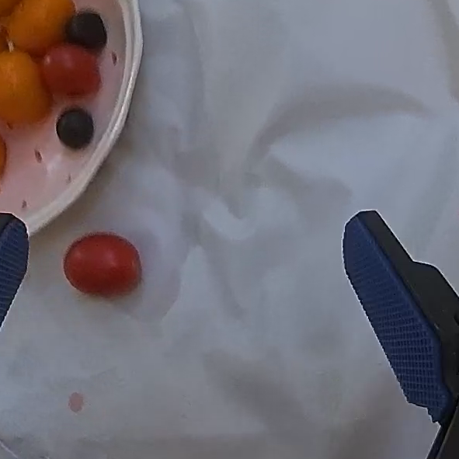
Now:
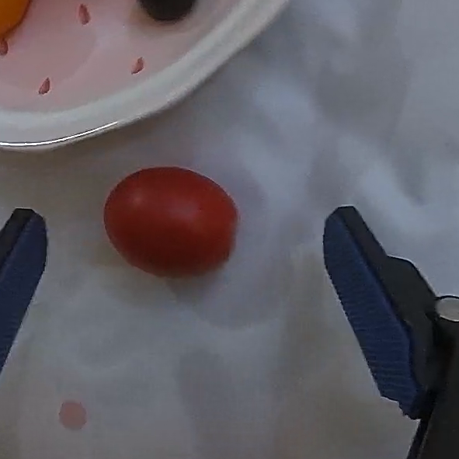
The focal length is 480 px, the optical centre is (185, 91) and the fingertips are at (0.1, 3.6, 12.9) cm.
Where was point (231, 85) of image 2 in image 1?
[125, 178]
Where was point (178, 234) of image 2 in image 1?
[107, 271]
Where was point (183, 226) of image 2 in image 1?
[108, 265]
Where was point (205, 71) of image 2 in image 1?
[93, 173]
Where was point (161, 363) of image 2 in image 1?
[120, 355]
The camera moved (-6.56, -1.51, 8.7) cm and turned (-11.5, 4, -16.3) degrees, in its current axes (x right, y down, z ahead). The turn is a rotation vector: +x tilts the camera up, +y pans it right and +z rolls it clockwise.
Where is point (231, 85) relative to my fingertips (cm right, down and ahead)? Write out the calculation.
Match in image 1: (125, 178)
Lens distortion: small
With the camera's turn undone = (125, 178) rotated by (11.5, -4, 16.3) degrees = (83, 57)
Shift in x = 83 − 231 = -148 px
Pixels from centre = 83 − 185 = -102 px
Depth = (focal length × move right − pixels from centre × move ahead) / shift = (480 × (-6.56) − (-102) × 8.7) / (-148) = (-3148.8 − (-887.4)) / (-148) = -2261.4 / (-148) = 15.3 cm
Right of the camera = (x − centre x) × depth / focal length = (231 − 185) × 15.3 / 480 = 1.5 cm
Down from the camera = (y − centre y) × depth / focal length = (85 − 91) × 15.3 / 480 = -0.2 cm
Offset = (right, down, depth) − fingertips = (1.5, -0.2, 15.3) − (0.1, 3.6, 12.9) = (1.4, -3.8, 2.4) cm
Between the fingers? no
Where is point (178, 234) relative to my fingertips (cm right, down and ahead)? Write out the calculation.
Match in image 1: (107, 271)
Lens distortion: too large to triangulate
Depth by eye ≈ 12.4 cm
Right of the camera = (x − centre x) × depth / focal length = (178 − 185) × 12.4 / 480 = -0.2 cm
Down from the camera = (y − centre y) × depth / focal length = (234 − 91) × 12.4 / 480 = 3.7 cm
Offset = (right, down, depth) − fingertips = (-0.2, 3.7, 12.4) − (0.1, 3.6, 12.9) = (-0.3, 0.1, -0.5) cm
Between the fingers? yes
